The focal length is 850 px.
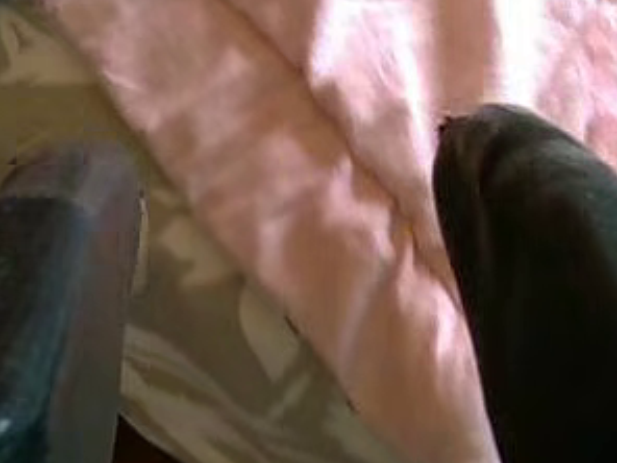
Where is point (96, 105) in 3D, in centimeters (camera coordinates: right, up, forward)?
(-7.9, 4.6, 30.2)

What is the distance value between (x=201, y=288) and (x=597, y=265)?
9.61 inches

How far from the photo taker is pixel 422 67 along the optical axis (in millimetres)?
272

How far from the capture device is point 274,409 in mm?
319

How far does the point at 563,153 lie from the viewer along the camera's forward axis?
0.079 metres

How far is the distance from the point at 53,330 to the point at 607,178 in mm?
49

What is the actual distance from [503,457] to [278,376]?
22.0 cm

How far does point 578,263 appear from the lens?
67mm

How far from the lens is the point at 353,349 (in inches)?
10.22

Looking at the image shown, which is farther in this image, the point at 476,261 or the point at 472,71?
the point at 472,71

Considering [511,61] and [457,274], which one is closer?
[457,274]

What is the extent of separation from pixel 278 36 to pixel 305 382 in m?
0.120

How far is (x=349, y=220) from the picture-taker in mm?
263

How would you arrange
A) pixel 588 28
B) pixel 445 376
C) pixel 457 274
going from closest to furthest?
pixel 457 274 → pixel 445 376 → pixel 588 28

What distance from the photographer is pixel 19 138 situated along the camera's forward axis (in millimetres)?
322

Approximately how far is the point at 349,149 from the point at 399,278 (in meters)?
0.045

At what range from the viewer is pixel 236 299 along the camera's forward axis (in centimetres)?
29.2

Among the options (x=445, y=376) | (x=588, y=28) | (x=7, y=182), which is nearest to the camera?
(x=7, y=182)

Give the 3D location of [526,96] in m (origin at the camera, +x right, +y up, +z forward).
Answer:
(0.068, 0.042, 0.265)

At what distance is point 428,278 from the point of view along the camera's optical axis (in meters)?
0.253

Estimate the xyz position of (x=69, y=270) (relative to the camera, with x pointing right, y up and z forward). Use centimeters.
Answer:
(-1.9, -0.3, 6.5)
